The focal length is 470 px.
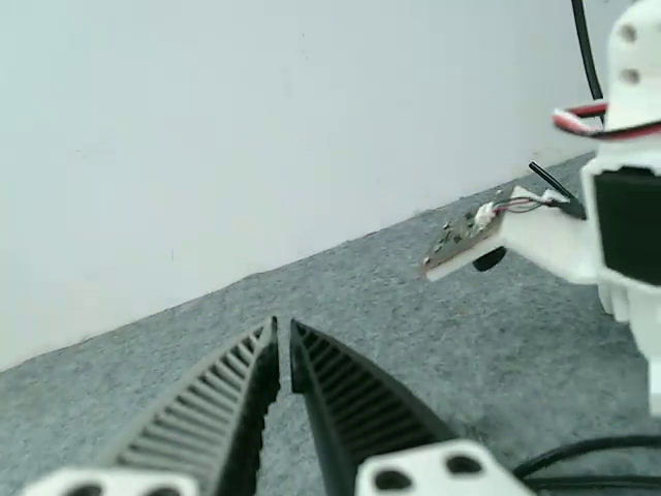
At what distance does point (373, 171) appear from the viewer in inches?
18.04

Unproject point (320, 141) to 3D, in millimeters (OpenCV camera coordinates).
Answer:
(-7, -102, 443)

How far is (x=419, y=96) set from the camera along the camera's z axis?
1.421ft

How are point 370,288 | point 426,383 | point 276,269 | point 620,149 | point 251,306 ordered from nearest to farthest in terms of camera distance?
point 620,149 → point 426,383 → point 370,288 → point 251,306 → point 276,269

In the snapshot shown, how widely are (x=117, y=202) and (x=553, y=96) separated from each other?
42.8 centimetres

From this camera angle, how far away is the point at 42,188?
1.434ft

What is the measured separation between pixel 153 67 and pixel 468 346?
341mm

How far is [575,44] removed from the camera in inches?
16.71

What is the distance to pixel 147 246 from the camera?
47.0 centimetres

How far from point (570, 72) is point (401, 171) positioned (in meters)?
0.18

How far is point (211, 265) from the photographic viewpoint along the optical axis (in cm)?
48.4

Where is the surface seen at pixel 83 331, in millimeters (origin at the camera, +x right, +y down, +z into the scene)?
(-262, 88, 501)

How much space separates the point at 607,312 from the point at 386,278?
16.7 cm

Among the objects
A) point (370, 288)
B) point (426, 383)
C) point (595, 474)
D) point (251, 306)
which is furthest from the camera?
point (251, 306)

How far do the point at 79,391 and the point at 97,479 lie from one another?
411mm

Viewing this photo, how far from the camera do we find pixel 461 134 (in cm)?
45.1

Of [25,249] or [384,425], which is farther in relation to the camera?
[25,249]

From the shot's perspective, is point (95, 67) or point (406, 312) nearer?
point (406, 312)

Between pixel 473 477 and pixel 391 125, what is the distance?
40.3cm

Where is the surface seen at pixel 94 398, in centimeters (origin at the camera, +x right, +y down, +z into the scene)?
(-20.2, 12.9, 40.3)

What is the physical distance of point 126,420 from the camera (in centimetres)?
36.2

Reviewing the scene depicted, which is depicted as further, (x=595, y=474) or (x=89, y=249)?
(x=89, y=249)

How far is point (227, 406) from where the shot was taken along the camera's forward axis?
0.09 m
